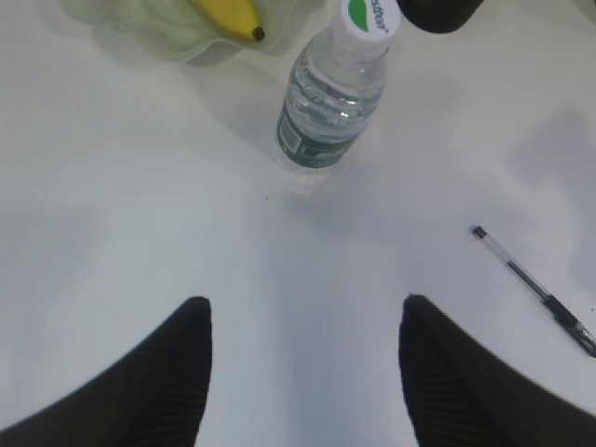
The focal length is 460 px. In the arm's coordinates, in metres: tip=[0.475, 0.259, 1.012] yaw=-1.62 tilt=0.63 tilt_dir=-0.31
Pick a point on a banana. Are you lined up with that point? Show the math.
Banana: pixel (235, 16)
Going straight down, the gripper lands at: (243, 323)
Gap right in the picture ≈ -0.019 m
Gap up in the picture ≈ 0.227 m
Picture right, in the arm's axes = (cos(yaw), sin(yaw)) = (cos(-1.62), sin(-1.62)) = (-0.049, -0.999)
Picture up, in the arm's axes = (-sin(yaw), cos(yaw)) = (0.999, -0.049)
Move = gap right × picture right + gap up × picture up = -0.019 × (-0.049, -0.999) + 0.227 × (0.999, -0.049) = (0.228, 0.008) m
Target = tip + move = (0.475, 0.259) + (0.228, 0.008) = (0.703, 0.267) m
Length of the move = √(0.228² + 0.008²) = 0.228 m
Lined up (within 0.02 m)? 0.228 ≥ 0.02, so no
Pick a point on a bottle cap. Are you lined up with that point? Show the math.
Bottle cap: pixel (365, 25)
Going straight down, the gripper lands at: (243, 323)
Gap right in the picture ≈ 0.040 m
Gap up in the picture ≈ 0.140 m
Picture right, in the arm's axes = (cos(yaw), sin(yaw)) = (cos(-1.62), sin(-1.62)) = (-0.049, -0.999)
Picture up, in the arm's axes = (-sin(yaw), cos(yaw)) = (0.999, -0.049)
Move = gap right × picture right + gap up × picture up = 0.040 × (-0.049, -0.999) + 0.140 × (0.999, -0.049) = (0.138, -0.047) m
Target = tip + move = (0.475, 0.259) + (0.138, -0.047) = (0.613, 0.212) m
Length of the move = √(0.138² + (-0.047)²) = 0.146 m
Lined up (within 0.02 m)? 0.146 ≥ 0.02, so no
